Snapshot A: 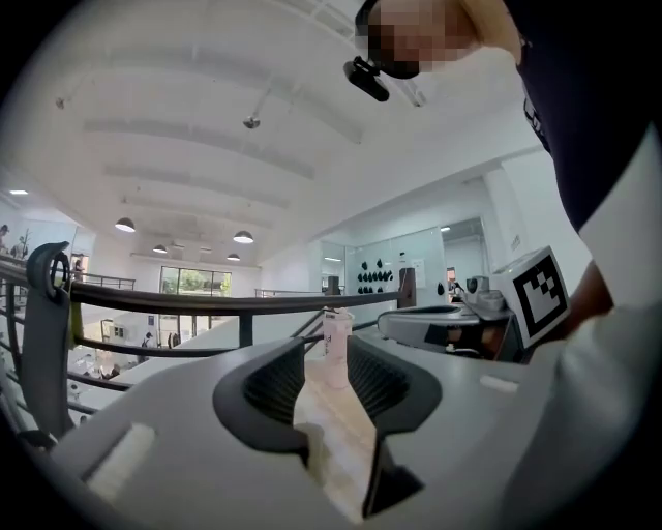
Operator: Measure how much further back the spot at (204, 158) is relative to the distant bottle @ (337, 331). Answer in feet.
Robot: 6.9
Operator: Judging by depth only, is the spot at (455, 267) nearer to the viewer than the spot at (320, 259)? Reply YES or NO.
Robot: NO
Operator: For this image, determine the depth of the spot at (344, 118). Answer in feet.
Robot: 6.7
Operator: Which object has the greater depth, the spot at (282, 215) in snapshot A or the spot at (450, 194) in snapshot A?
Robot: spot at (282, 215) in snapshot A
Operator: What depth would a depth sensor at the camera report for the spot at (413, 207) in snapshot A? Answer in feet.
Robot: 11.0
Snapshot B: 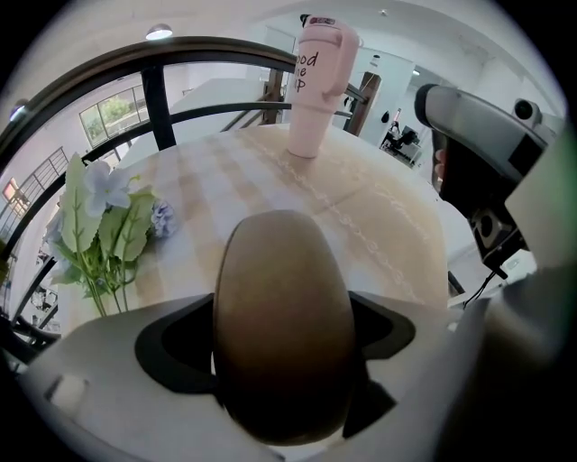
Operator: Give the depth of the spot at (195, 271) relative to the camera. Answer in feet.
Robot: 0.4
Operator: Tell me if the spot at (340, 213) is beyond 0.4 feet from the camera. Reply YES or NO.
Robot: YES
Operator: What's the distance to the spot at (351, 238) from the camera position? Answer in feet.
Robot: 0.5
